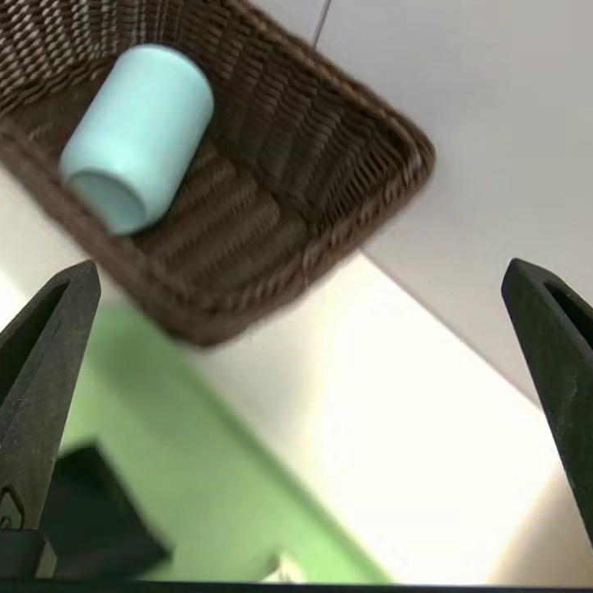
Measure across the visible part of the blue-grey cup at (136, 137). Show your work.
Actual span ≈ 6.7 cm
Edge pixels: (88, 108), (188, 168)
Span in pixels = sqrt((188 - 88)^2 + (168 - 108)^2) = 117 px
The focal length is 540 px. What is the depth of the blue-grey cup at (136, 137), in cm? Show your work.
Depth = focal length * actual span / span in pixels = 540 * 6.7 / 117 = 30.9 cm
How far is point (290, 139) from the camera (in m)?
0.365
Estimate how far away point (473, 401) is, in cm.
34.6
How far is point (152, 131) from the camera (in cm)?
30.6
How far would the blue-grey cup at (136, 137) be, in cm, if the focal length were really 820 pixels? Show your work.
Depth = focal length * actual span / span in pixels = 820 * 6.7 / 117 = 47.0 cm
